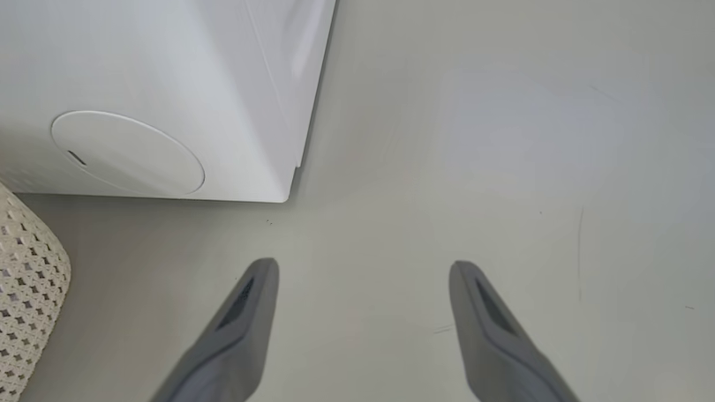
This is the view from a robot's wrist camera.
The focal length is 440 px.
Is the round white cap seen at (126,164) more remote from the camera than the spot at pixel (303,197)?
no

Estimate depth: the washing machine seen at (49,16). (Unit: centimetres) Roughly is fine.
The camera is 21 centimetres from the washing machine seen at (49,16).

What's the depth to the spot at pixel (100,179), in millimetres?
I'd say 346 millimetres.

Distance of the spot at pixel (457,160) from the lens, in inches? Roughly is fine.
Roughly 15 inches from the viewpoint.

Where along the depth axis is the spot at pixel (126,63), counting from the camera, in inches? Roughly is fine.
It's 9 inches away.

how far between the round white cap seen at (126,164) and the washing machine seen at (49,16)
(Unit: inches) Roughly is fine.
It's about 5 inches.

